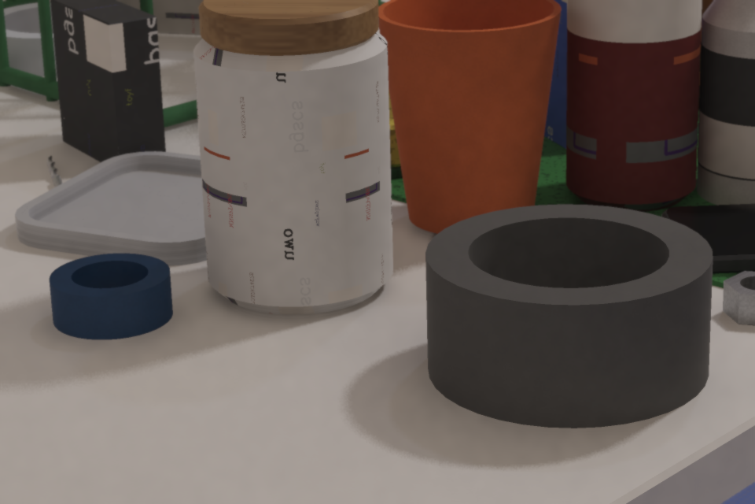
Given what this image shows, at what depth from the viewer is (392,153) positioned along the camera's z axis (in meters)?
0.956

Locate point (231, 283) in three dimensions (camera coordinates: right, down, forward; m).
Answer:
(-0.061, 0.013, 0.806)

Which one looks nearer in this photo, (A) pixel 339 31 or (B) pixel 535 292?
(B) pixel 535 292

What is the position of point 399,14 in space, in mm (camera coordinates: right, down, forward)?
(10, -110, 896)

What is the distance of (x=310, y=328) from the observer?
791mm

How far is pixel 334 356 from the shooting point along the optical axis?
763 millimetres

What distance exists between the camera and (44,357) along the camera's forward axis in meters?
0.770

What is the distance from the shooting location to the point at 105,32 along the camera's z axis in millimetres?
967

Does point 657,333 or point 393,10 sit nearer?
point 657,333

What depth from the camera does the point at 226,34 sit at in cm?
76.9

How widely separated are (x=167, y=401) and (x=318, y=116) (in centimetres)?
13.1

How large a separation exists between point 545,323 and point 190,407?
13.9cm

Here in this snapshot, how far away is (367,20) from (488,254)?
10.8cm

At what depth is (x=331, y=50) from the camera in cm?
76.9

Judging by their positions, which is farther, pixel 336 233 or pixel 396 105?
pixel 396 105

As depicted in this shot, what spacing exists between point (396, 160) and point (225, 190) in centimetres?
18.2

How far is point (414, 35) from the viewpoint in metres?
0.845
